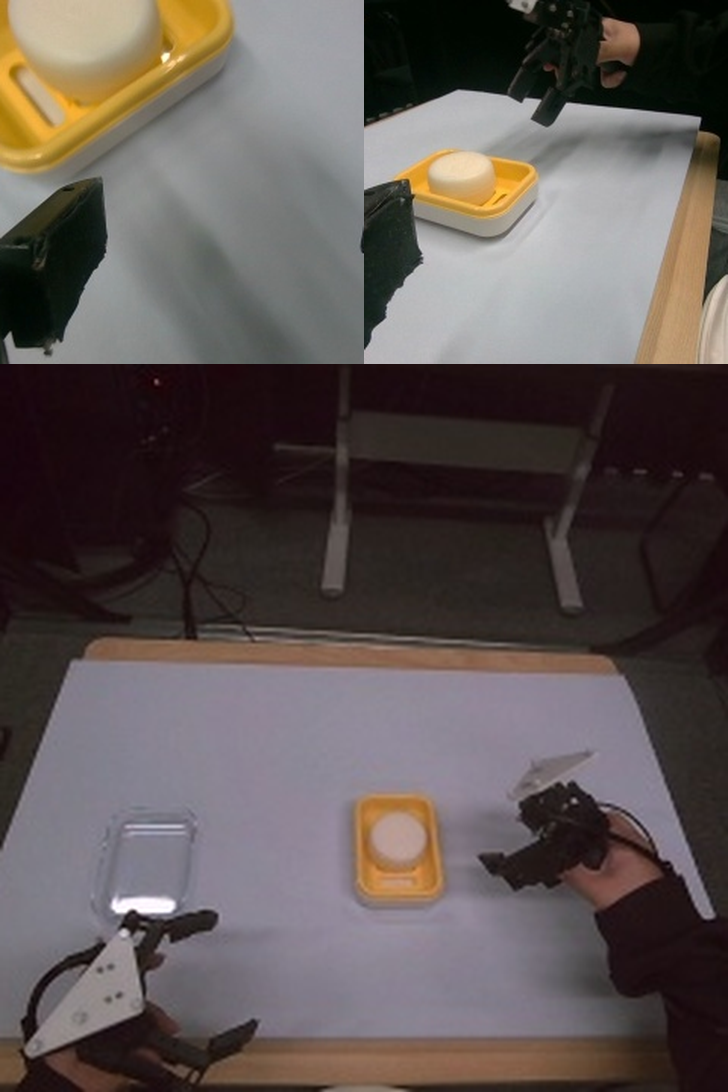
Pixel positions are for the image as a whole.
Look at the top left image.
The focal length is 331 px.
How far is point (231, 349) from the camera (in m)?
0.15
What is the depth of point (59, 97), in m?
0.17
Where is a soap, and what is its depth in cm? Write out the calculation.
Position in the image: (85, 38)
Endpoints: (22, 52), (160, 52)
Span in the image = 160 - 22 = 138 px
True span ~ 5.8 cm
Depth = focal length * true span / span in the image = 331 * 5.8 / 138 = 13.9 cm
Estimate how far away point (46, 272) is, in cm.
6.4
